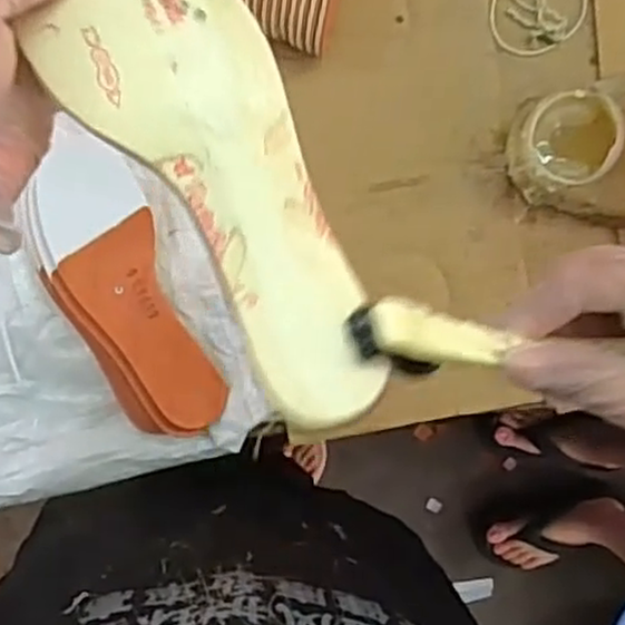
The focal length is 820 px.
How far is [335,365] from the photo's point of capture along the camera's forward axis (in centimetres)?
32.4

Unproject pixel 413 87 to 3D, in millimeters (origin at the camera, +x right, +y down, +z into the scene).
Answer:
(80, -177, 684)

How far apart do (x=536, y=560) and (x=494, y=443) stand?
210mm

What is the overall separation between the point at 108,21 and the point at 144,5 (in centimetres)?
1.5

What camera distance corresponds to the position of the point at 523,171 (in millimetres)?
674

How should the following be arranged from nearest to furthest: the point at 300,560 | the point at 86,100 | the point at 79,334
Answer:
1. the point at 86,100
2. the point at 300,560
3. the point at 79,334

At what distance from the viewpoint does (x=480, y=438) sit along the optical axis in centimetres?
145.5

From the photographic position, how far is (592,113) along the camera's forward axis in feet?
2.173

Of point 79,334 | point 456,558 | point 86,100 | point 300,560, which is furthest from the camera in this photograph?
point 456,558

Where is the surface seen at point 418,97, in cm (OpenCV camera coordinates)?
(8.3, -16.9, 68.4)

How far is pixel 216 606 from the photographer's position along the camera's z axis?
39.7 centimetres

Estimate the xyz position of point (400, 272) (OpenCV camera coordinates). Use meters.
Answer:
(0.071, -0.031, 0.685)

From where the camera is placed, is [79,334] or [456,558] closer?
[79,334]

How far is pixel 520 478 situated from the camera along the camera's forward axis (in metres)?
1.464

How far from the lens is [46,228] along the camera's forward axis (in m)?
0.622

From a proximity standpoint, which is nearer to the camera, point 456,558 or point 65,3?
point 65,3

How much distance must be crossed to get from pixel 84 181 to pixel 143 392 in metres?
0.167

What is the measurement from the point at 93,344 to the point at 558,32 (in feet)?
1.463

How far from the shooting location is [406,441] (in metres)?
1.432

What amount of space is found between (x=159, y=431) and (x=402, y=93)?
33.3 cm

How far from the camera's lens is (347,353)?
1.065 feet

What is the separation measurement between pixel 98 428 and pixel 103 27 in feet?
1.334

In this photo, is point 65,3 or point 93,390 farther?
point 93,390
